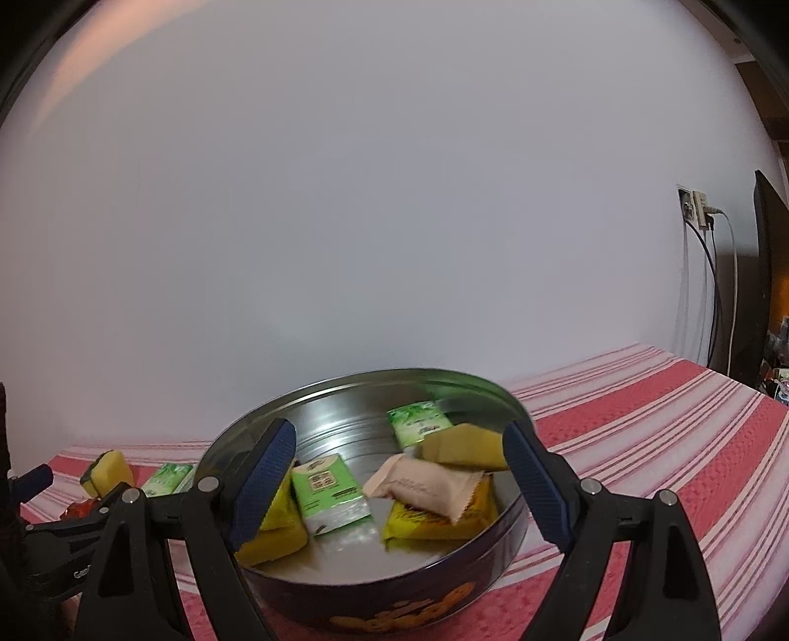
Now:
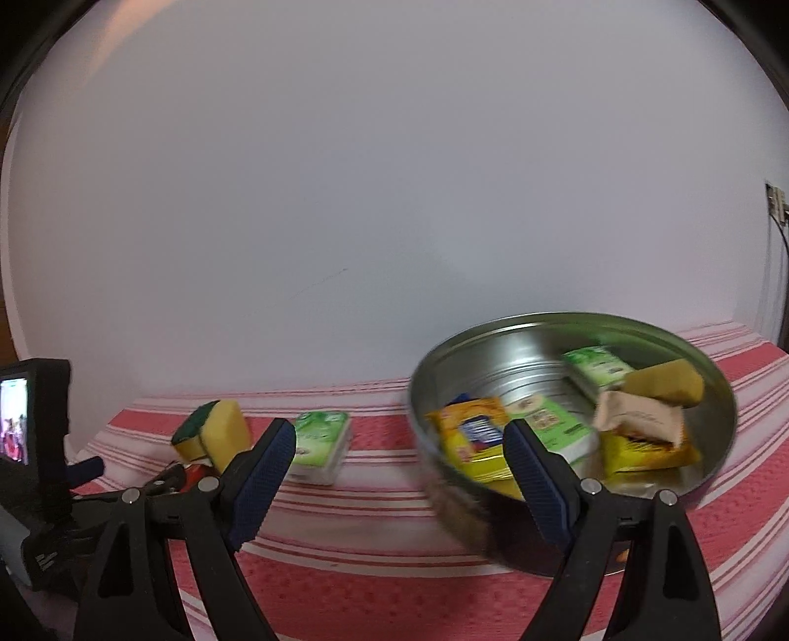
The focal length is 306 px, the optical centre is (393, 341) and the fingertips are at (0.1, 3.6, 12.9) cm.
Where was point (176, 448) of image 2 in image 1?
[83, 487]
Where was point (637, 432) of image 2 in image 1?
[407, 501]
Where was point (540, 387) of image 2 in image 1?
[355, 446]
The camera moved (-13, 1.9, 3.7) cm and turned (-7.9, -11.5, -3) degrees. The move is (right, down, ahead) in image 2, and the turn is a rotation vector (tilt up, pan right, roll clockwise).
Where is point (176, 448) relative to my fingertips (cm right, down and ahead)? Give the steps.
In image 1: (83, 487)
Lens distortion: too large to triangulate
Depth by eye: about 24.2 cm
Right of the camera: about -22.5 cm
Down from the camera: about 11.1 cm
From the fingertips = (right, down, depth) - fingertips = (-22.5, 11.1, 24.2) - (0.1, 3.6, 12.9) = (-22.6, 7.5, 11.3) cm
Between the fingers? no
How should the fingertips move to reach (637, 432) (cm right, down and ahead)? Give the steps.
In image 1: (407, 501)
Lens distortion: too large to triangulate
Depth by eye: about 15.9 cm
Right of the camera: about 17.4 cm
Down from the camera: about 6.5 cm
From the fingertips = (right, down, depth) - fingertips = (17.4, 6.5, 15.9) - (0.1, 3.6, 12.9) = (17.3, 2.9, 3.0) cm
Between the fingers? no
